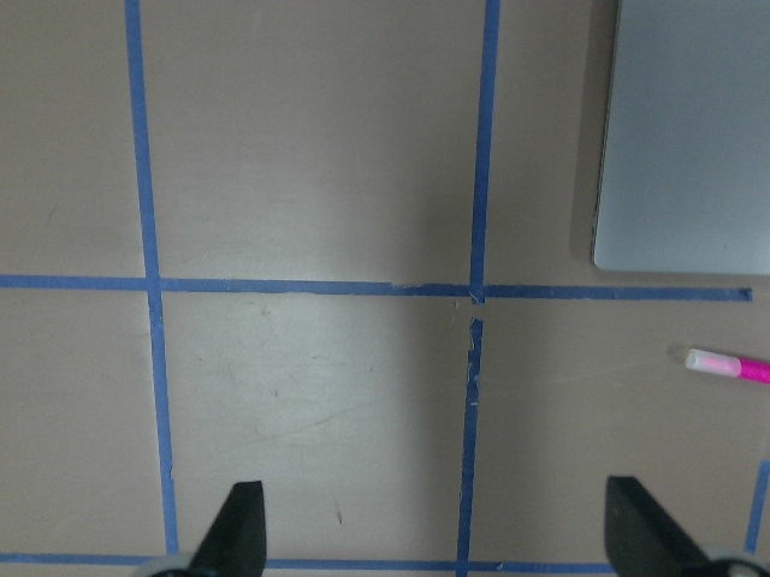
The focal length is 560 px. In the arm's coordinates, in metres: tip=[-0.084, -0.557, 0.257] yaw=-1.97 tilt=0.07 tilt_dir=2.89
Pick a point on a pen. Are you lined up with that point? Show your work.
Pen: pixel (704, 361)
Going straight down, the gripper lands at: (403, 305)
Offset right in the image ≈ 0.226 m
Offset up in the image ≈ -0.048 m
Image right, in the arm's axes = (cos(yaw), sin(yaw)) = (cos(-1.97), sin(-1.97)) = (-0.389, -0.921)
Image up, in the arm's axes = (-sin(yaw), cos(yaw)) = (0.921, -0.389)
Move = offset right × image right + offset up × image up = 0.226 × (-0.389, -0.921) + (-0.048) × (0.921, -0.389) = (-0.132, -0.189) m
Target = tip + move = (-0.084, -0.557) + (-0.132, -0.189) = (-0.216, -0.746) m
Distance to move = √((-0.132)² + (-0.189)²) = 0.231 m
Lined up (within 0.02 m)? 0.231 ≥ 0.02, so no
